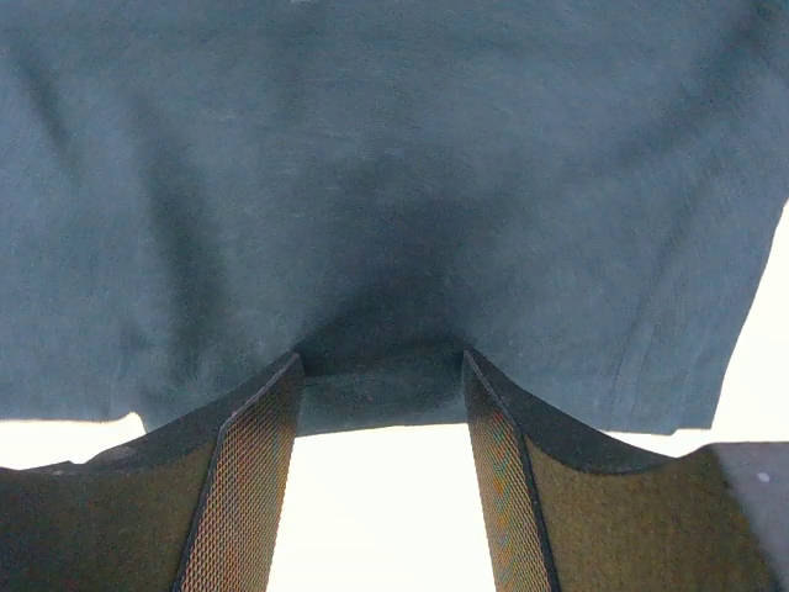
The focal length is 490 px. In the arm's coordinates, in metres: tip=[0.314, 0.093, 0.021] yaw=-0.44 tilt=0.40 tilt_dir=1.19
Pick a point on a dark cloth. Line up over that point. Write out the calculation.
Dark cloth: at (544, 185)
Spot straight below the gripper: (380, 358)
Error right in the image ≈ 0.044 m
Error up in the image ≈ 0.054 m
Image right, in the arm's axes = (cos(yaw), sin(yaw)) = (cos(-0.44), sin(-0.44)) = (0.905, -0.426)
Image up, in the arm's axes = (-sin(yaw), cos(yaw)) = (0.426, 0.905)
Move = error right × image right + error up × image up = 0.044 × (0.905, -0.426) + 0.054 × (0.426, 0.905) = (0.063, 0.030) m
Target = tip + move = (0.314, 0.093) + (0.063, 0.030) = (0.377, 0.123) m
Length of the move = √(0.063² + 0.030²) = 0.070 m
Lined up to begin with (within 0.02 m)? 0.070 ≥ 0.02, so no
